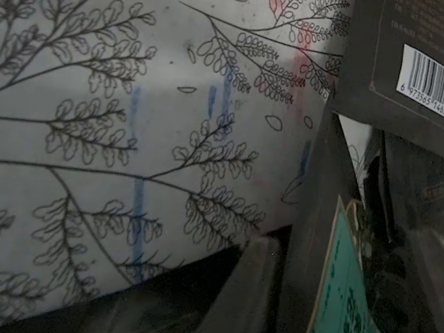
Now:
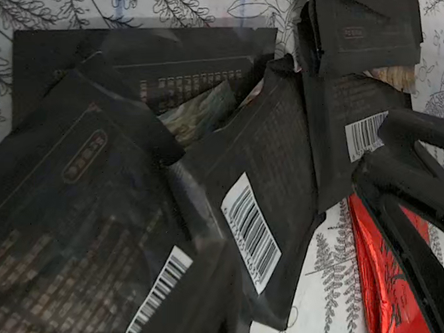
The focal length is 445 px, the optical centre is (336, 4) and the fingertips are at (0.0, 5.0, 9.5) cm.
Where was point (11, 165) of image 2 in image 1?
out of view
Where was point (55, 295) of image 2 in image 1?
out of view
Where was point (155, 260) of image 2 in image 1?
out of view
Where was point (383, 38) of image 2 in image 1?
out of view
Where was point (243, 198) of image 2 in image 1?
out of view
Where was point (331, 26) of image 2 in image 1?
[405, 190]
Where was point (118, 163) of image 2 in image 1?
out of view
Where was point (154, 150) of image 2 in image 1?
out of view
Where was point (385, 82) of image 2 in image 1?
out of view
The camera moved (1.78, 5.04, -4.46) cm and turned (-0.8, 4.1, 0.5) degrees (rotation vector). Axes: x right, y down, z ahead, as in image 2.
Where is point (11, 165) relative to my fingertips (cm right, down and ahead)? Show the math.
Same point in image 1: out of view, so can't triangulate
Depth by eye ≈ 11.7 cm
Right of the camera ≈ -8.6 cm
Down from the camera ≈ 4.0 cm
Offset = (right, down, depth) − fingertips = (-8.6, 4.0, 11.7) − (0.0, 5.0, 9.5) = (-8.6, -1.0, 2.2) cm
Would closing now pinch that exact spot? no
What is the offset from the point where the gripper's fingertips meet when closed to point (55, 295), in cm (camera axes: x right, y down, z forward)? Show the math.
Same point in image 1: out of view, so can't triangulate
Depth by eye ≈ 11.9 cm
Right of the camera ≈ -7.5 cm
Down from the camera ≈ 7.3 cm
Offset = (right, down, depth) − fingertips = (-7.5, 7.3, 11.9) − (0.0, 5.0, 9.5) = (-7.5, 2.3, 2.4) cm
Would closing now pinch that exact spot? no
